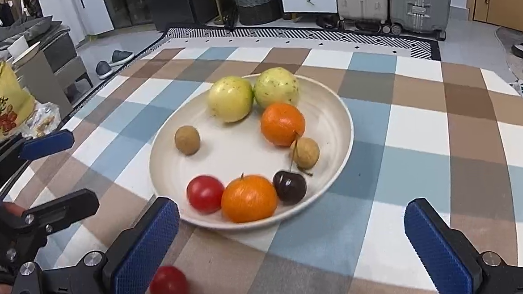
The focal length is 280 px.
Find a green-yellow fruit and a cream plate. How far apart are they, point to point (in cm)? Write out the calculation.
Green-yellow fruit: at (230, 99), depth ≈ 29.1 cm
Cream plate: at (235, 149), depth ≈ 28.5 cm
Offset in the image plane ≈ 5.4 cm
Depth offset = 29.1 - 28.5 = 0.6 cm
Total distance = sqrt(offset in the image plane^2 + depth offset^2) = sqrt(5.4^2 + 0.6^2) = 5.4 cm
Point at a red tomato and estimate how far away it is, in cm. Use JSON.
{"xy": [168, 286], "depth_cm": 15.5}
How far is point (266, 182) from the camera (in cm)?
20.7
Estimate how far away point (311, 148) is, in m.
0.240
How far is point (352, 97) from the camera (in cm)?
33.1
